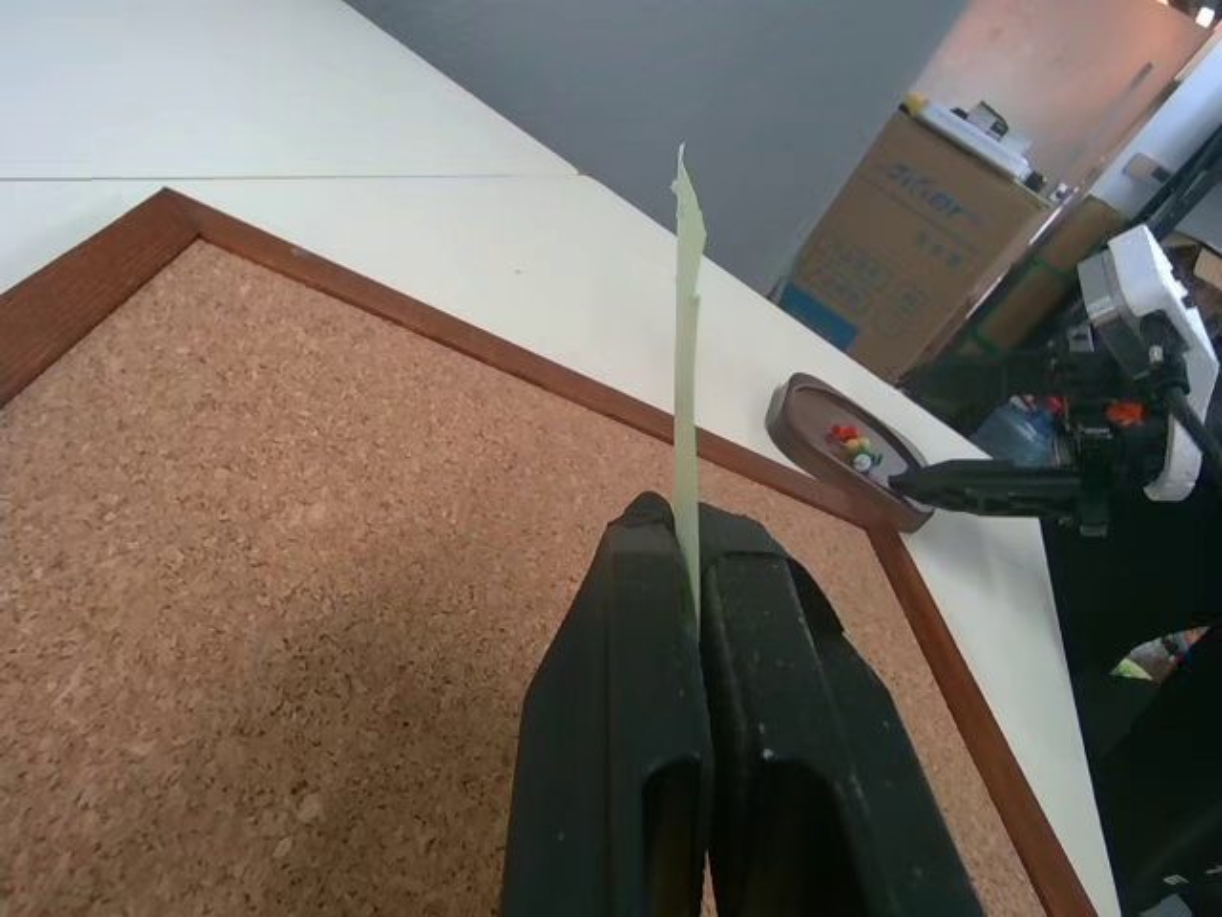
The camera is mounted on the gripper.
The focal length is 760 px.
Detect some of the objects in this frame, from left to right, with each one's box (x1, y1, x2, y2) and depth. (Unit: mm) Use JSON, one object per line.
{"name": "cork board", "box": [0, 243, 1041, 915], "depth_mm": 152}
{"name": "brown oval tray", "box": [766, 374, 934, 533], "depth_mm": 376}

